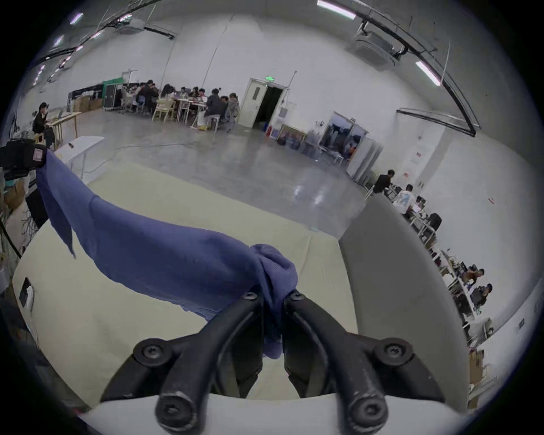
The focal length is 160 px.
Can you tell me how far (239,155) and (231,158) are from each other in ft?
1.163

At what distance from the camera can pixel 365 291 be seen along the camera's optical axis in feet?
2.389

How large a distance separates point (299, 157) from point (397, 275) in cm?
503.7

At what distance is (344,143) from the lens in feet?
18.985

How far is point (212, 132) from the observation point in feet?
12.843

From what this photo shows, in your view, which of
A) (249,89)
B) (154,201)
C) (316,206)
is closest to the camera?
(154,201)

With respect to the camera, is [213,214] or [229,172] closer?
[213,214]

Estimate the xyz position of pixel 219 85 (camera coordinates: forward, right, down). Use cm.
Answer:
(477.8, -211.2, -530.0)

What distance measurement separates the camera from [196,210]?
0.900 m

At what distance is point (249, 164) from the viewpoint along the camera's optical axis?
9.933 ft

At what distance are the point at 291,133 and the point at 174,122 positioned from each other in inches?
158.70

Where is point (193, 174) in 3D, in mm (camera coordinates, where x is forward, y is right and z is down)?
(2047, -1112, -602)

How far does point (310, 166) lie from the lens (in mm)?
4700

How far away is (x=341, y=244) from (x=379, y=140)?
6.784m

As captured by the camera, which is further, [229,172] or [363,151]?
[363,151]

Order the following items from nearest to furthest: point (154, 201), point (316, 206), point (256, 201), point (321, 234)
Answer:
point (154, 201)
point (321, 234)
point (256, 201)
point (316, 206)

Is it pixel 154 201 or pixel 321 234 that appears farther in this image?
pixel 321 234

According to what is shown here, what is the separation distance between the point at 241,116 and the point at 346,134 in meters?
4.350

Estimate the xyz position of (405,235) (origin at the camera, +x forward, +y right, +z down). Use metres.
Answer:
(0.610, 0.652, 0.088)

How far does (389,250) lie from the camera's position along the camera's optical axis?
68.0 centimetres

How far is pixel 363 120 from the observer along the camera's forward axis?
503.8 cm

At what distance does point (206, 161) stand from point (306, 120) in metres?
4.753

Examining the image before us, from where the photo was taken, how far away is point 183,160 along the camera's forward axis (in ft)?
7.359
